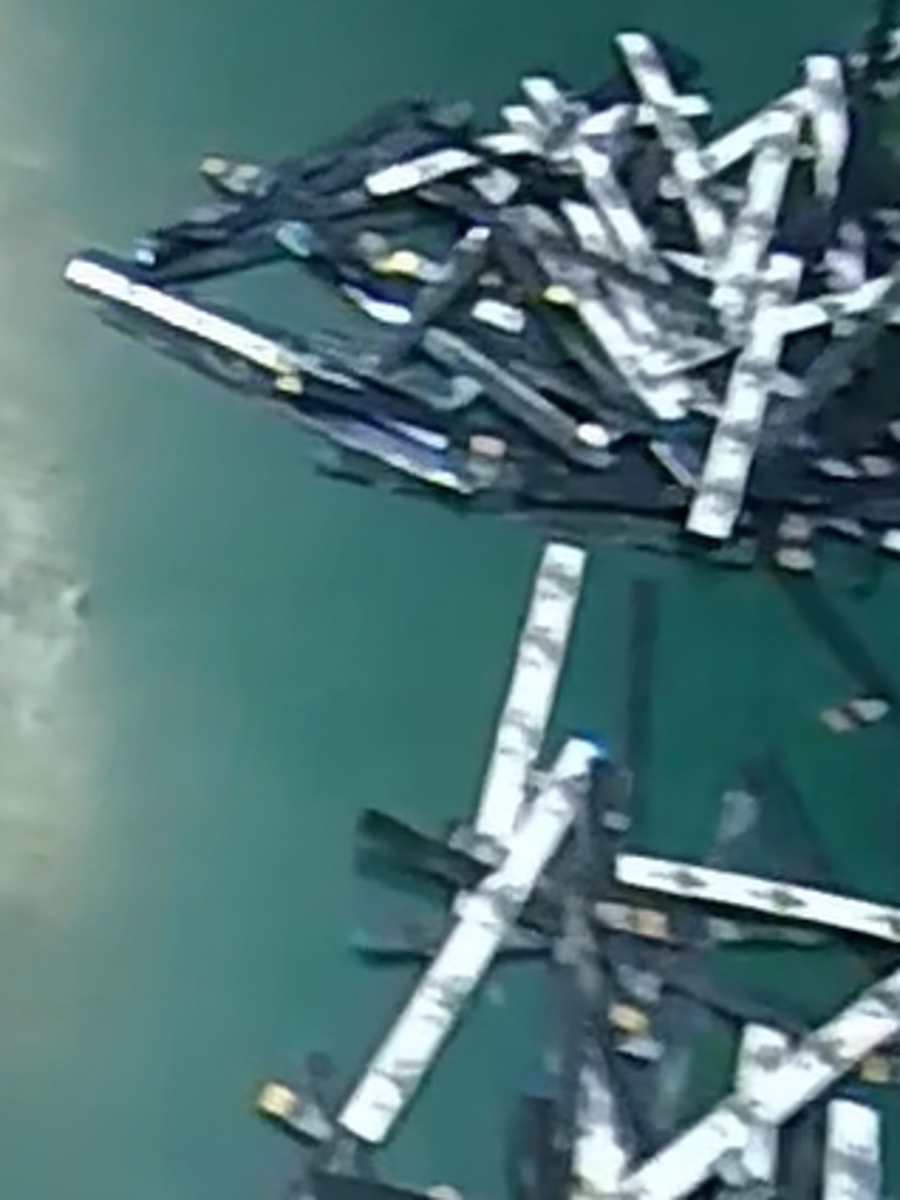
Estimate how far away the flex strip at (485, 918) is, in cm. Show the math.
Opposite edges: (590, 739), (355, 1137)
Real span ≈ 5.4 cm
Span in pixels = √((590 − 355)² + (1137 − 739)²) = 462 px
Focal length ≈ 2040 px
Depth = focal length × real span ÷ span in pixels = 2040 × 5.4 ÷ 462 = 23.8 cm
